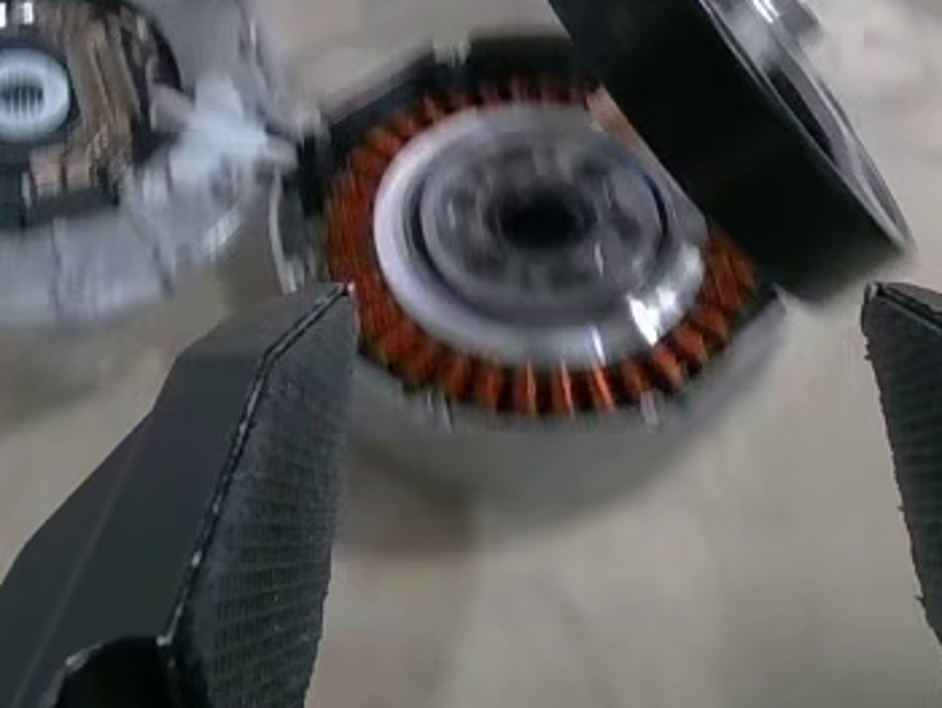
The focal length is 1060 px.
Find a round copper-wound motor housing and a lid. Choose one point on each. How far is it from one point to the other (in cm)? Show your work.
Round copper-wound motor housing: at (485, 405), depth: about 15.4 cm
Lid: at (690, 30), depth: about 12.3 cm
Difference in the image plane: about 5.5 cm
Depth difference = 15.4 - 12.3 = 3.1 cm
Total distance = sqrt(difference in the image plane^2 + depth difference^2) = sqrt(5.5^2 + 3.1^2) = 6.3 cm
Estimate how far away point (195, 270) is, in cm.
15.9
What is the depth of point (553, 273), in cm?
16.7
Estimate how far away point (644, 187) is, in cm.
17.8
